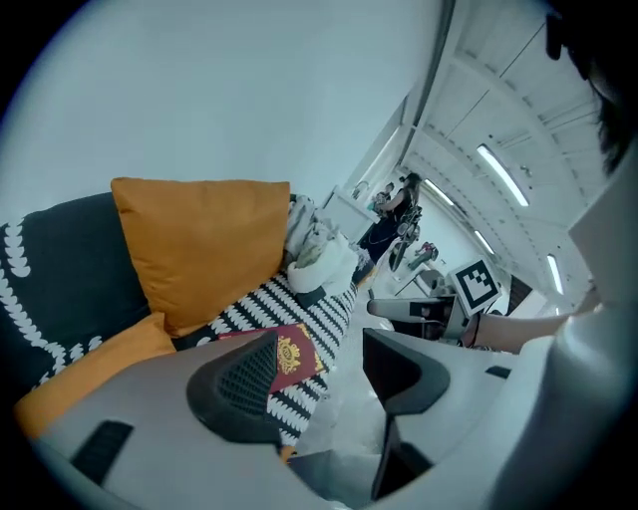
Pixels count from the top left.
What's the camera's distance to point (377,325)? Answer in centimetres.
about 143.9 cm
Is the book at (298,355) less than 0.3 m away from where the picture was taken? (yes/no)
no
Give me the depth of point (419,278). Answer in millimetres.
about 2081 mm
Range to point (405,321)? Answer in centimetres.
about 18.7 cm
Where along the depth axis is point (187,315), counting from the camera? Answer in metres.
about 0.283 m
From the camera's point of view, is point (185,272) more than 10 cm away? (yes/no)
yes
